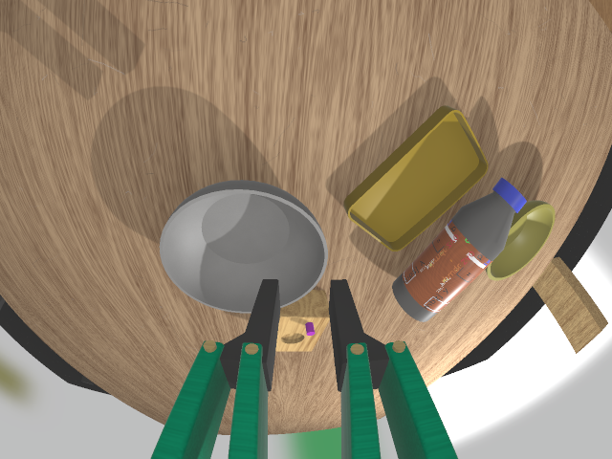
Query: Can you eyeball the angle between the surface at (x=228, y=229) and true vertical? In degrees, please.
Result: 90 deg
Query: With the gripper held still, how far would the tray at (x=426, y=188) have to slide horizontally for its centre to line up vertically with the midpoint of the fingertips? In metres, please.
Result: 0.098 m
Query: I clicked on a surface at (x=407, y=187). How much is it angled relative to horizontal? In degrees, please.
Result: 0 deg
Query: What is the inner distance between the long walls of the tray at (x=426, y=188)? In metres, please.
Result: 0.065 m
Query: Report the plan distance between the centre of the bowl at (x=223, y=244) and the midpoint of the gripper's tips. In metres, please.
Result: 0.036 m
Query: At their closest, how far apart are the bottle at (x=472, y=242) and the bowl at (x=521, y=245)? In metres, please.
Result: 0.005 m
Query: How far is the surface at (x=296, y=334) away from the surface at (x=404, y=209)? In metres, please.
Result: 0.153 m
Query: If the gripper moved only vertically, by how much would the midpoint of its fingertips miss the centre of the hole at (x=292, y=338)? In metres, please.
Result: 0.123 m
